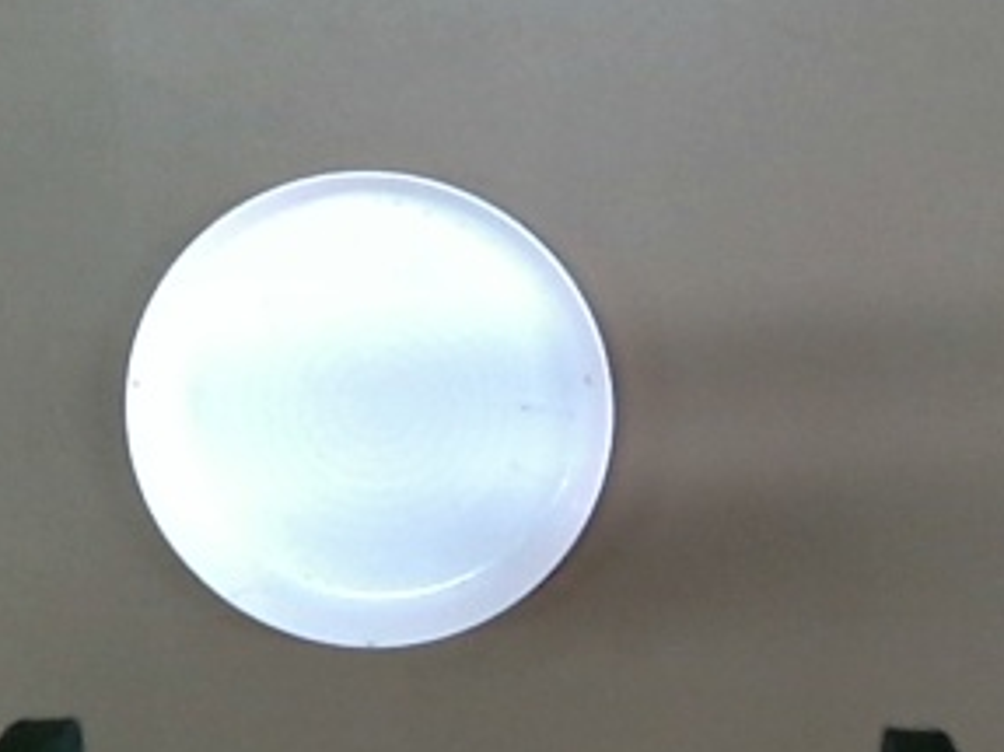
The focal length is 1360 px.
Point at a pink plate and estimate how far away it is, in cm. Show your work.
Location: (369, 410)
Edge pixels: (127, 410), (613, 410)
Apparent size = 613 - 127 = 486 px
Real size ≈ 18.6 cm
Distance from the camera = focal length · real size / apparent size = 1360 · 18.6 / 486 = 52.0 cm
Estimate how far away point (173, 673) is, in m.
0.544
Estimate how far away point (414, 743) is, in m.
0.549
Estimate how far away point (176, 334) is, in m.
0.519
